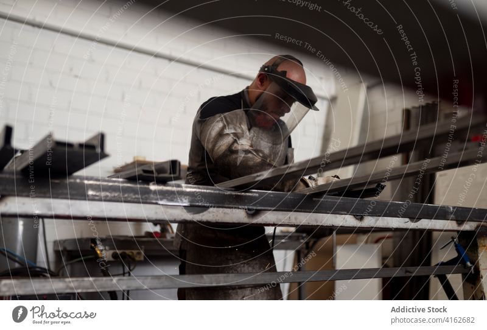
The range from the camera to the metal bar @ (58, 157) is 2.1 m.
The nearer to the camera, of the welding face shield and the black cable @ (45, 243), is the welding face shield.
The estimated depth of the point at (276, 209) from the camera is 2.5 m.
